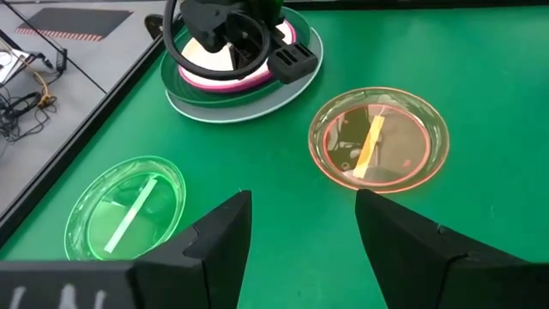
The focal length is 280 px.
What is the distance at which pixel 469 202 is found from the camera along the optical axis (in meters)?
0.271

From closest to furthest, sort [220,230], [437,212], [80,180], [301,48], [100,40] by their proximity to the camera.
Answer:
[220,230], [437,212], [301,48], [80,180], [100,40]

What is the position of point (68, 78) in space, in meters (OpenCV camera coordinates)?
(-1.754, -0.665, 2.313)

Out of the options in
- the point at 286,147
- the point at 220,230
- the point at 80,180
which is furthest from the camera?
the point at 80,180

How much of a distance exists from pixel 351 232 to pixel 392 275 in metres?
0.208

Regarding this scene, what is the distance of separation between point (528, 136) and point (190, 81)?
429mm

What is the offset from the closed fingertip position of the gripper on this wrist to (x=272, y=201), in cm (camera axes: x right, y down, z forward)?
(-1.5, 3.0, 20.7)

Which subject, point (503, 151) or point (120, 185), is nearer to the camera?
point (503, 151)

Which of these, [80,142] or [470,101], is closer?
[470,101]

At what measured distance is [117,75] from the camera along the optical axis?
2138 mm

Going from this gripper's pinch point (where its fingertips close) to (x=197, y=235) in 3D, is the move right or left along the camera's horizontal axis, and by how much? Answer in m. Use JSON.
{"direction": "left", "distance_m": 0.030}

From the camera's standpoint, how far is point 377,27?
1.504ft

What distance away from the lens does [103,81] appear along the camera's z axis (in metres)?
2.143

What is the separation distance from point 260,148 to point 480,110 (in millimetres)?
271

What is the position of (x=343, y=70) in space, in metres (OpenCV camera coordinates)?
(0.100, -0.130, 0.417)

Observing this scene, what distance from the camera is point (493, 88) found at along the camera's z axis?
34.3cm

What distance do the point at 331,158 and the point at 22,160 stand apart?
230.3 centimetres

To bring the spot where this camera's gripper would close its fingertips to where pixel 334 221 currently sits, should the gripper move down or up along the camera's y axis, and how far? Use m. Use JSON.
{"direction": "down", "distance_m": 0.047}

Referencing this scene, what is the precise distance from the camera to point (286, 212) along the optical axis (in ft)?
1.002

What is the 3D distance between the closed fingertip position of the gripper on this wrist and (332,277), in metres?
0.180

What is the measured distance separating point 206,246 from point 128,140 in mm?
423

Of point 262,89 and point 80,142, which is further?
point 80,142

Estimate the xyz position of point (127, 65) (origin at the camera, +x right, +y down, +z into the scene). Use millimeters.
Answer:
(-1183, -729, 2186)

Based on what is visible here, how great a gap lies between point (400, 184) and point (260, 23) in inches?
8.98

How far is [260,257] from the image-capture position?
0.283m

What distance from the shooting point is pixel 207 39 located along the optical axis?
267 mm

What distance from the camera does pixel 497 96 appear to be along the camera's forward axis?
0.335 meters
